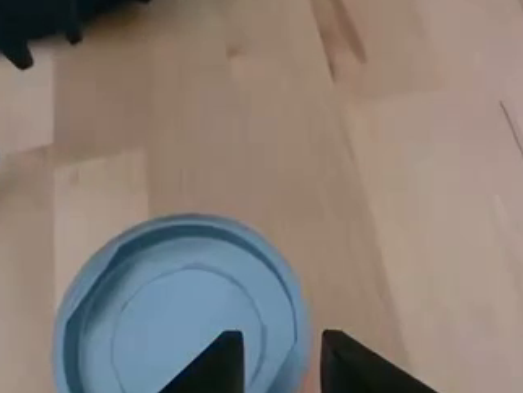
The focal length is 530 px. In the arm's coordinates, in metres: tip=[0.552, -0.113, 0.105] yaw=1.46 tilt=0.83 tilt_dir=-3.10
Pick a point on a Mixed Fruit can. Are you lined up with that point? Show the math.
Mixed Fruit can: at (179, 340)
Spot straight below the gripper: (285, 372)
Offset right in the image: about -0.027 m
Offset up in the image: about 0.010 m
Image right, in the arm's axes = (cos(yaw), sin(yaw)) = (cos(1.46), sin(1.46)) = (0.111, 0.994)
Image up, in the arm's axes = (-sin(yaw), cos(yaw)) = (-0.994, 0.111)
Move = offset right * image right + offset up * image up = -0.027 * (0.111, 0.994) + 0.010 * (-0.994, 0.111) = (-0.013, -0.026) m
New position = tip + move = (0.552, -0.113) + (-0.013, -0.026) = (0.539, -0.139) m
Distance to move = sqrt((-0.013)^2 + (-0.026)^2) = 0.029 m
Lined up (within 0.02 m)? 0.029 >= 0.02, so no
